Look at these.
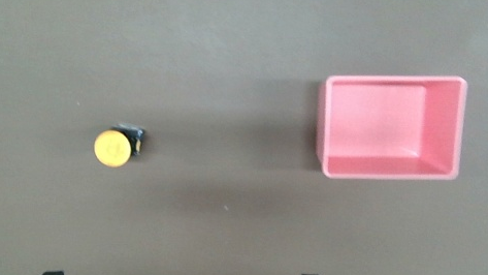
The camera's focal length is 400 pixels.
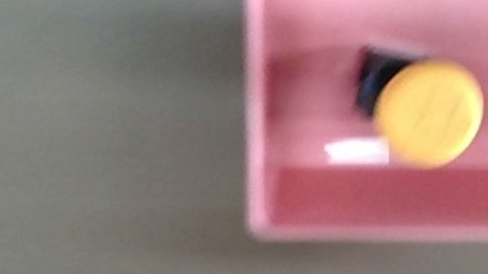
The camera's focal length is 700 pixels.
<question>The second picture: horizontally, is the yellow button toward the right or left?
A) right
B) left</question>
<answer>A) right</answer>
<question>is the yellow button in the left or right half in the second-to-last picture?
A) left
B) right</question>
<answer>A) left</answer>
